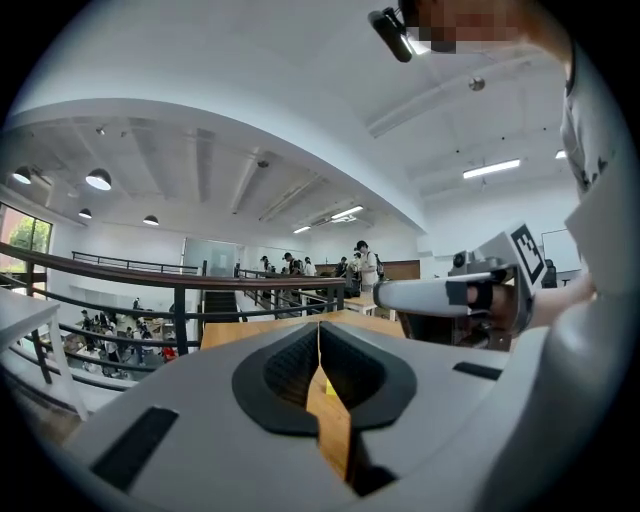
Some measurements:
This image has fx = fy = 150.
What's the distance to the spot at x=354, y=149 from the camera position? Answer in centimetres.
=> The depth is 173.6 cm.
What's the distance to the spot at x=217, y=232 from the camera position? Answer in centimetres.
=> The depth is 499.6 cm.
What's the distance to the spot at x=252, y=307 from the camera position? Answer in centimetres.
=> The depth is 368.6 cm.
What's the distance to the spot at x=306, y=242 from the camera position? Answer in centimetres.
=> The depth is 634.0 cm.
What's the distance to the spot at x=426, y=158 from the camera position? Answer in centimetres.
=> The depth is 250.9 cm.
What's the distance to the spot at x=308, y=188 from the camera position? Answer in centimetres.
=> The depth is 408.3 cm.
